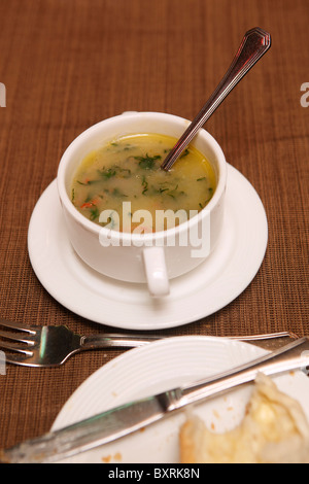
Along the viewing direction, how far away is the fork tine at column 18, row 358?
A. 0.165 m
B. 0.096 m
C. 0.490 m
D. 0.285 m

C. 0.490 m

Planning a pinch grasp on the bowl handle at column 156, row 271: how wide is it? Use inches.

0.5 in

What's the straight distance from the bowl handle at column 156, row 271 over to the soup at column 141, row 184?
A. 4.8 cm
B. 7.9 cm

B. 7.9 cm

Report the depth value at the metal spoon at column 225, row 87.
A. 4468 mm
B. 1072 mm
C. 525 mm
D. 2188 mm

C. 525 mm

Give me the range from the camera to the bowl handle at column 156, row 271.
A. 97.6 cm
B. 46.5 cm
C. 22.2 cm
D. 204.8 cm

B. 46.5 cm

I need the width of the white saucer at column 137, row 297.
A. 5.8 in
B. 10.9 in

A. 5.8 in

